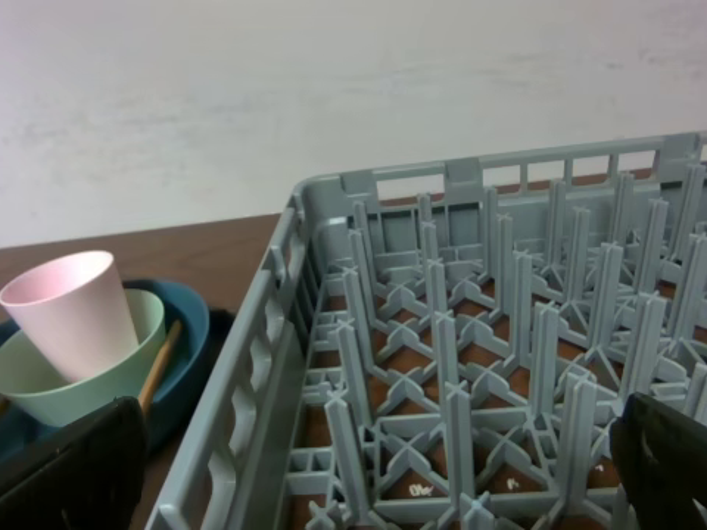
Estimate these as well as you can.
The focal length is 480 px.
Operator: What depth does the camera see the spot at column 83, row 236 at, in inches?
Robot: About 25.7 in
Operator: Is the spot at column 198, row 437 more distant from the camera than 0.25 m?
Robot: No
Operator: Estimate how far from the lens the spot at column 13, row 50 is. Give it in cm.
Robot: About 54.2 cm
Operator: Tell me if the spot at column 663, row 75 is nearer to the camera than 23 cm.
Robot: No
